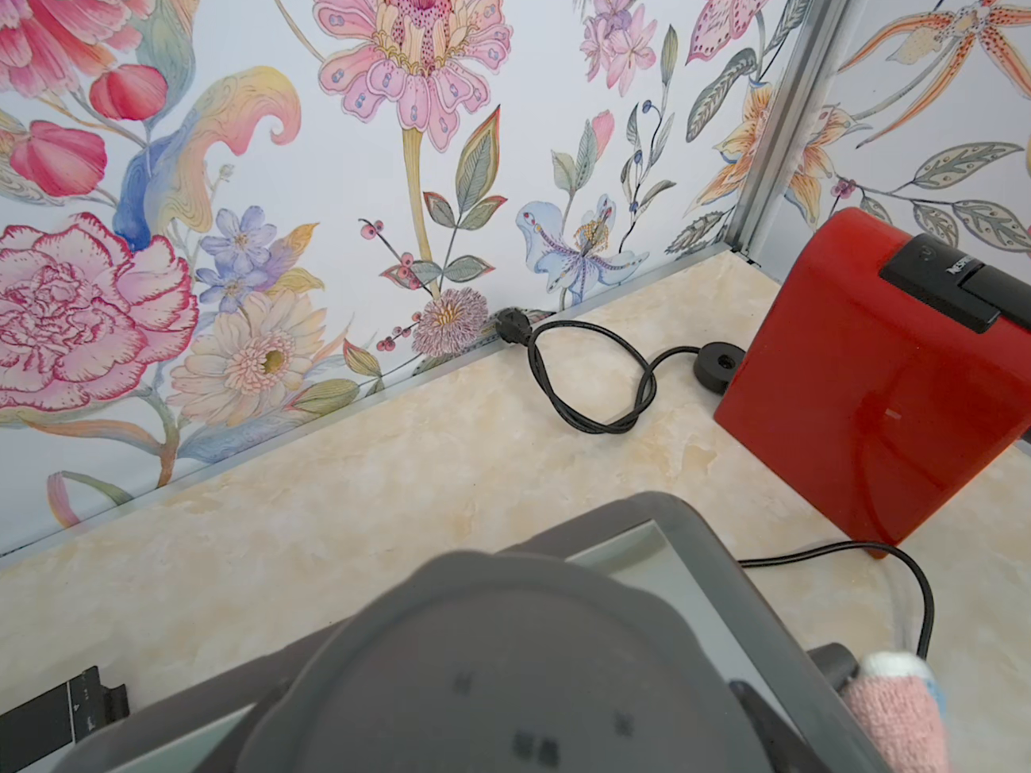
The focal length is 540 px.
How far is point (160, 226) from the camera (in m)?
0.35
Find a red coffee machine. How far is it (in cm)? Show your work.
Position in the image: (909, 361)
Endpoints: (867, 538), (1003, 272)
Size in pixels = sqrt((1003 - 867)^2 + (538 - 272)^2) = 299 px
Physical size ≈ 20.9 cm
Depth = focal length * physical size / size in pixels = 540 * 20.9 / 299 = 37.7 cm
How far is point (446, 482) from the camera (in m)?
0.47
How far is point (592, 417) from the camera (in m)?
0.53
